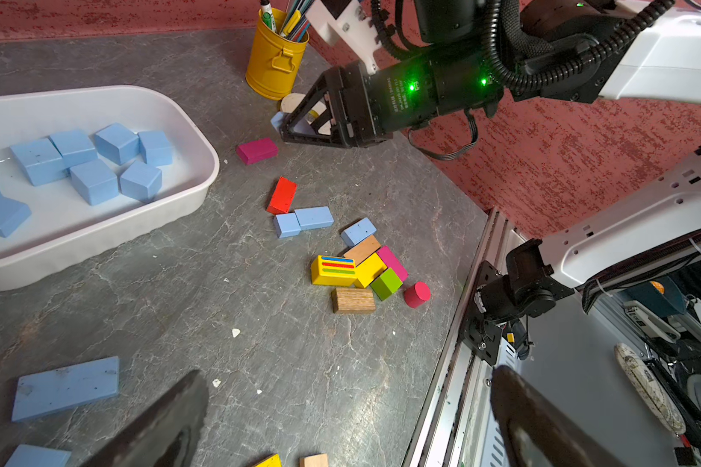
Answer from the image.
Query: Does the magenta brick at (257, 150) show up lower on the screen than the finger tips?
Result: nope
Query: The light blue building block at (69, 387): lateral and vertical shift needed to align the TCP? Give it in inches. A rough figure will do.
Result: 9 inches to the left, then 5 inches down
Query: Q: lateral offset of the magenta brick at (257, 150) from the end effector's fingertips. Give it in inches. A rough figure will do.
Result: 6 inches to the left
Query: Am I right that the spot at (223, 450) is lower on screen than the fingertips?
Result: yep
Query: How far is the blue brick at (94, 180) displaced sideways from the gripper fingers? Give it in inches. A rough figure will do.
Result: 11 inches to the left
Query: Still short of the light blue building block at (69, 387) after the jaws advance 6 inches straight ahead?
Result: nope
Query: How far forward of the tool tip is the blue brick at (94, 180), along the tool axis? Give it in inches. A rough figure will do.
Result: 9 inches
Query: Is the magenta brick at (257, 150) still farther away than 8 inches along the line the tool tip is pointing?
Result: yep
